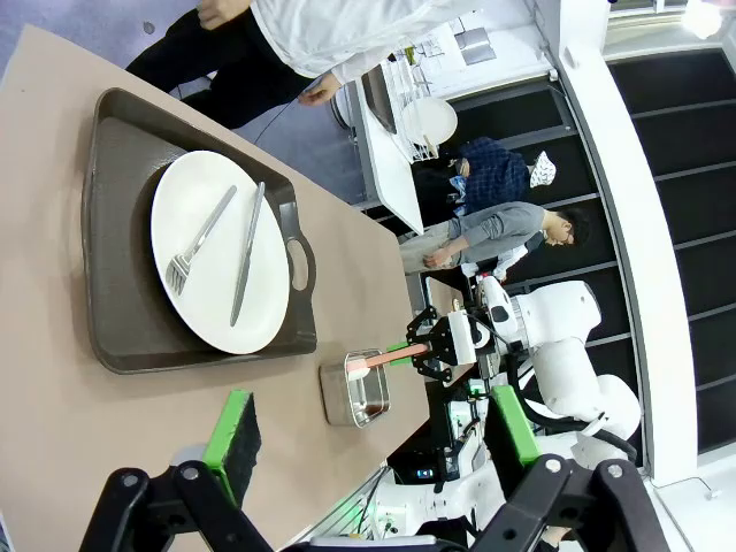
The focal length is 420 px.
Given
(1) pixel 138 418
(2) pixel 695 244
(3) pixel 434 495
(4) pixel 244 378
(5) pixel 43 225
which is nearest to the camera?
(5) pixel 43 225

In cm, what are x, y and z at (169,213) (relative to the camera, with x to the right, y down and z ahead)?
(-21.5, -7.5, 41.6)

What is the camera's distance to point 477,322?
1.960 feet

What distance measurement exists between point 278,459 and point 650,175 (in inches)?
188.00

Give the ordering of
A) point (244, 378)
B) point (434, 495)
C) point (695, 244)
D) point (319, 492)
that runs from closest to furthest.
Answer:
point (244, 378) < point (319, 492) < point (434, 495) < point (695, 244)

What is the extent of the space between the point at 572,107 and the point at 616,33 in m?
1.205

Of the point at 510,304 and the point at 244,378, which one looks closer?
the point at 244,378

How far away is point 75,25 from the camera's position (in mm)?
1093

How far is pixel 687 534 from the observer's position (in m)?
2.213

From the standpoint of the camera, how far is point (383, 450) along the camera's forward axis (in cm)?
84.4

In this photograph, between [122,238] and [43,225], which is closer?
[43,225]

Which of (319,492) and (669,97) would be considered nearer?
(319,492)

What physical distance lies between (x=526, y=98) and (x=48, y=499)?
18.181 feet

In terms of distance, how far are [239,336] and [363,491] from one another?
2.440 feet

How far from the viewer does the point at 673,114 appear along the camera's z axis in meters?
3.640

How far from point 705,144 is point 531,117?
86.96 inches

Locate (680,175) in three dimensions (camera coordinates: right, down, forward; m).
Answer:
(3.447, -1.179, 3.587)

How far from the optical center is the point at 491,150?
277.2 cm

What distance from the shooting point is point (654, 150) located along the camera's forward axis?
3.733 metres

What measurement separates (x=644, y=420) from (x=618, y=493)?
15.803ft

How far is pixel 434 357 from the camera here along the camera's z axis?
66.0cm

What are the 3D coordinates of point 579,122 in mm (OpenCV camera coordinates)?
(2531, -1913, 4311)

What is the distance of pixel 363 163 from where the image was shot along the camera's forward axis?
1375 mm
